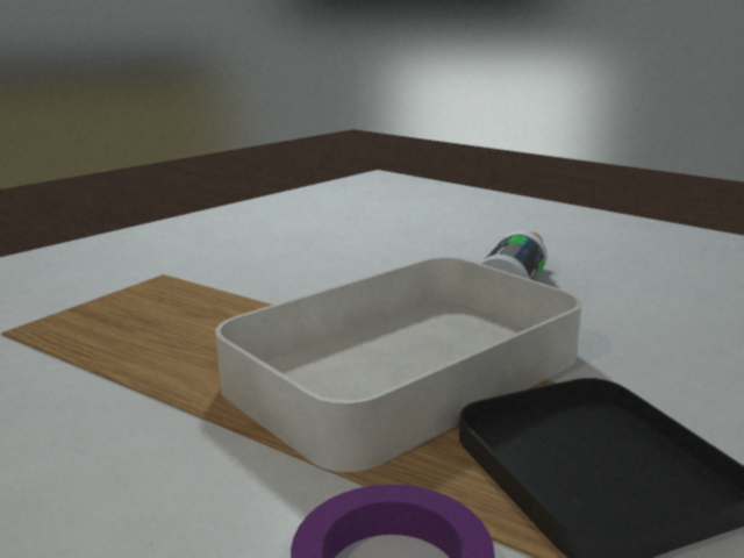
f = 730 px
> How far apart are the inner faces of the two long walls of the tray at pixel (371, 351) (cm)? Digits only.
17.6
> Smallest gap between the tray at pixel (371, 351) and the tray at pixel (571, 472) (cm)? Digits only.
0.5
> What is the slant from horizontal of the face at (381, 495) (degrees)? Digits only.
1
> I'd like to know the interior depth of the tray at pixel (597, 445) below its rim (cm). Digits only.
1.5
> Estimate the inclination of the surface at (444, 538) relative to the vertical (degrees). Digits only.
0
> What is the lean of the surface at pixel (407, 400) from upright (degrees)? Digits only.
0
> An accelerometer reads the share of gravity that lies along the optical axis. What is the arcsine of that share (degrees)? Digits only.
20
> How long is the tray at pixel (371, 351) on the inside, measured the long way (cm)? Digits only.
28.0
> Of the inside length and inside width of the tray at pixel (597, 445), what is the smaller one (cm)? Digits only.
13.6
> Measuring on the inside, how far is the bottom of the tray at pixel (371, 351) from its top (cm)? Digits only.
4.9
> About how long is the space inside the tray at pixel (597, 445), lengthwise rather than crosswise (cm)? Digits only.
16.2
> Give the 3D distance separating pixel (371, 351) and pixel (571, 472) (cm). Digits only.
22.9
